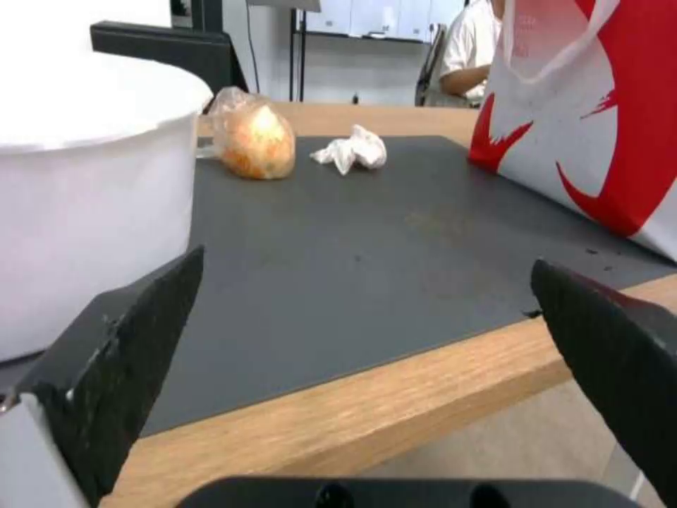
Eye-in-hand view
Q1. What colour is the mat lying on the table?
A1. Dark grey

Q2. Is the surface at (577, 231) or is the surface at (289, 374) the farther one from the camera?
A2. the surface at (577, 231)

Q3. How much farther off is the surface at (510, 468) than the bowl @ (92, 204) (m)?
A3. 0.925 metres

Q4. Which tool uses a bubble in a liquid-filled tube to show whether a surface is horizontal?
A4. A spirit level uses a bubble to show whether a surface is horizontal.

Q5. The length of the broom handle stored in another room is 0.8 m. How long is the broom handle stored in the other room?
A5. The broom handle is 0.8 m long.

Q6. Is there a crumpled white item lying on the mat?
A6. Yes, a crumpled white item is lying towards the back of the mat.

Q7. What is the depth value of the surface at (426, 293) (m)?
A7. 0.267 metres

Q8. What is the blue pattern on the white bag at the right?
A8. The pattern on the white bag is red, not blue.

